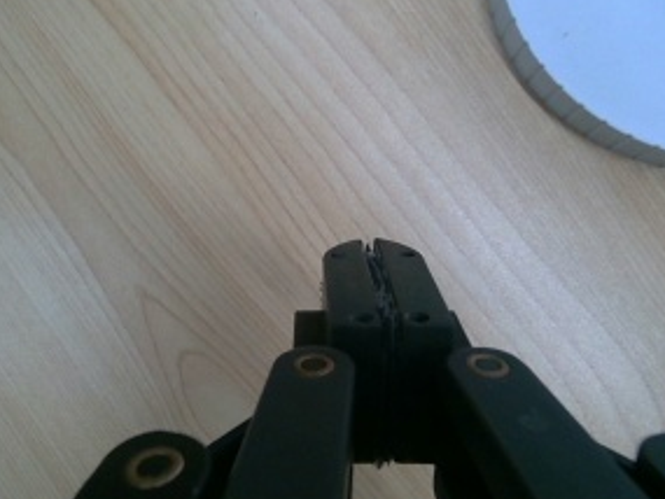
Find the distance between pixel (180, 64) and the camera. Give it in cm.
Around 20.8 cm.
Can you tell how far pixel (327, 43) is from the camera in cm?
Around 20.4 cm.
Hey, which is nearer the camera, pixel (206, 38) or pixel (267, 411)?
Pixel (267, 411).
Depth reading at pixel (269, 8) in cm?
Around 20.6 cm.
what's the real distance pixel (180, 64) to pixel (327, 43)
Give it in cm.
Around 6.1 cm.
